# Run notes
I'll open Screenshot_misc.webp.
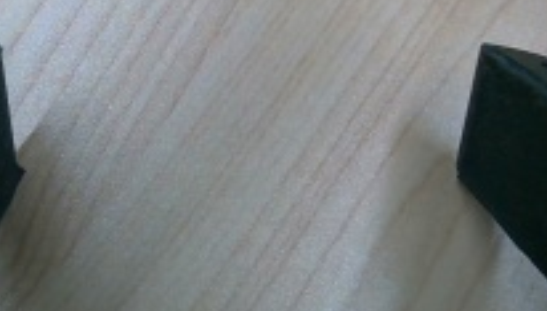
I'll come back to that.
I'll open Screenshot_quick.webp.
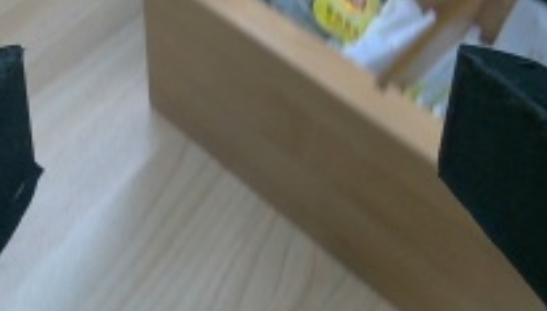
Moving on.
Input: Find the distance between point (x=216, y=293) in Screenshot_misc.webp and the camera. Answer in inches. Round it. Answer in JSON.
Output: {"answer_in": 4}
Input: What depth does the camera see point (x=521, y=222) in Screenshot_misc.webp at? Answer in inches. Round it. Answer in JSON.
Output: {"answer_in": 3}
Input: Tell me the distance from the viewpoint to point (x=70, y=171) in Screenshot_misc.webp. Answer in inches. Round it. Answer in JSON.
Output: {"answer_in": 4}
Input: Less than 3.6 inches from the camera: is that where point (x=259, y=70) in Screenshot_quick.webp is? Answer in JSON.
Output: {"answer": false}
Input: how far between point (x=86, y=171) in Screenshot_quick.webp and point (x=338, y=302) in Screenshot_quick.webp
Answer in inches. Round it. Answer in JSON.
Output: {"answer_in": 4}
